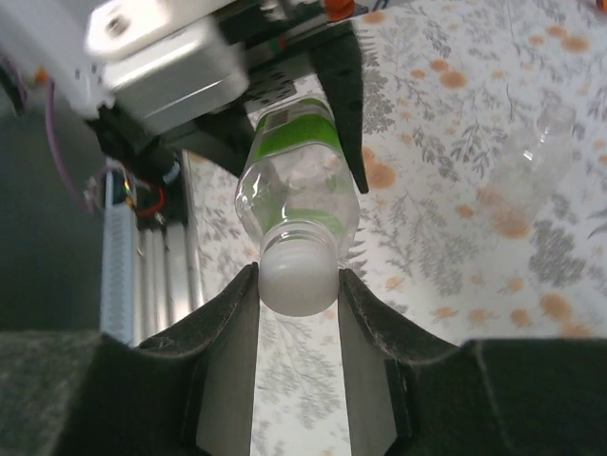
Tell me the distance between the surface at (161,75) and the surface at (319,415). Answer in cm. roughly 35.3 cm
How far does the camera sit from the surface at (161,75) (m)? roughly 0.115 m
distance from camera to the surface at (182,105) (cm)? roughly 12.6 cm
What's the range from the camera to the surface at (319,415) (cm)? roughly 37.3 cm
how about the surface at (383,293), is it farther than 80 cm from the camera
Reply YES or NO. NO
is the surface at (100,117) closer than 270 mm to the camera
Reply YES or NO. NO
